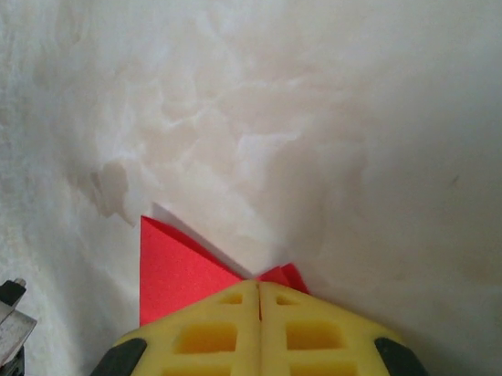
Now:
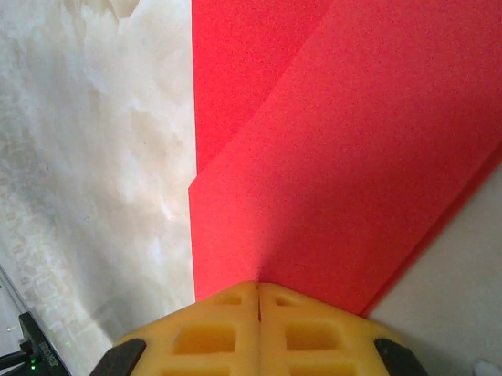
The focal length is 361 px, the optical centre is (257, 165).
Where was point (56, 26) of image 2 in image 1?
[59, 185]
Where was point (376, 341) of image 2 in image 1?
on the gripper
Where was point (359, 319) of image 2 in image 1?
on the gripper
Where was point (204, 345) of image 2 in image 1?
moved
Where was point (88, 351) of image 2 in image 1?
out of view
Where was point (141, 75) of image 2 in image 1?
[111, 254]
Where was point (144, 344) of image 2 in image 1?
on the gripper
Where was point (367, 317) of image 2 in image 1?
on the gripper
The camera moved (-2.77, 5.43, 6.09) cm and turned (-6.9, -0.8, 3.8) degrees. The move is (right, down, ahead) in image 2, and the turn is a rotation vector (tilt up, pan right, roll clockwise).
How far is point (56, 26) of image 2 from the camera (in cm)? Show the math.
Same point in image 1: (59, 185)
Lens distortion: small
Without the rotation = (59, 185) rotated by (6.9, 0.8, -3.8) degrees = (66, 154)
Shift in y = 154 - 26 = 128 px
Pixels from centre = 154 - 165 = -11 px
Depth = (focal length * move down - pixels from centre * move ahead) / shift = (361 * 5.43 - (-11) * 6.09) / 128 = (1960.23 - (-66.99)) / 128 = 2027.22 / 128 = 15.8 cm
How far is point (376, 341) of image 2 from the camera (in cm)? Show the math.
Same point in image 1: it moves with the camera, so can't triangulate
Depth ≈ 6.3 cm
